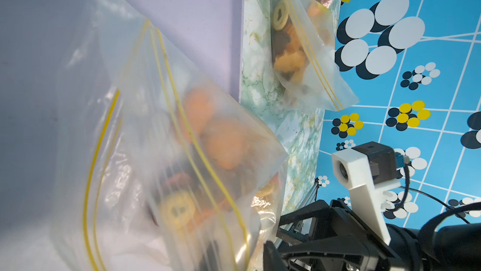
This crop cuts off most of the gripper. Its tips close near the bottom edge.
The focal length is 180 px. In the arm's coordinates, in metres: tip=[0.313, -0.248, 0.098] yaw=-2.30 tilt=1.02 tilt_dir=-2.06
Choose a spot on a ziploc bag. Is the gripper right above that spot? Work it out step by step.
Ziploc bag: at (305, 67)
Going straight down, the gripper lands at: (150, 205)
Offset right in the image: about 0.200 m
Offset up in the image: about 0.109 m
Image right, in the arm's axes = (cos(yaw), sin(yaw)) = (cos(-2.30), sin(-2.30)) = (-0.666, -0.746)
Image up, in the arm's axes = (-sin(yaw), cos(yaw)) = (0.746, -0.666)
Move = offset right * image right + offset up * image up = 0.200 * (-0.666, -0.746) + 0.109 * (0.746, -0.666) = (-0.052, -0.222) m
Goal = tip + move = (0.313, -0.248) + (-0.052, -0.222) = (0.261, -0.470) m
Distance to move = sqrt((-0.052)^2 + (-0.222)^2) = 0.228 m
Lined up (within 0.02 m)? 0.228 >= 0.02, so no
